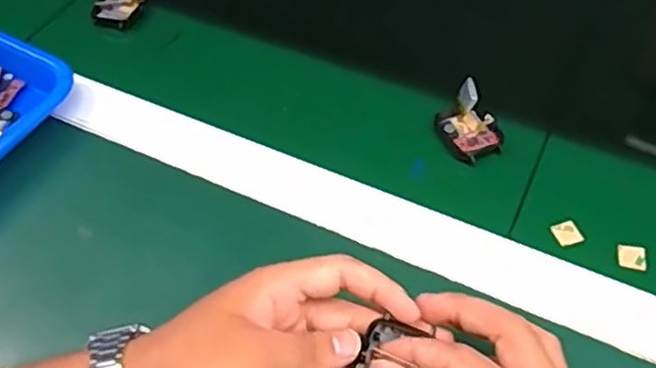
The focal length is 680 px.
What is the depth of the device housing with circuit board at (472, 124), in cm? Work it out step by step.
Endpoints: (462, 81), (500, 151)
Real size: about 5.5 cm
Apparent size = sqrt((500 - 462)^2 + (151 - 81)^2) = 80 px
Depth = focal length * real size / apparent size = 680 * 5.5 / 80 = 46.8 cm
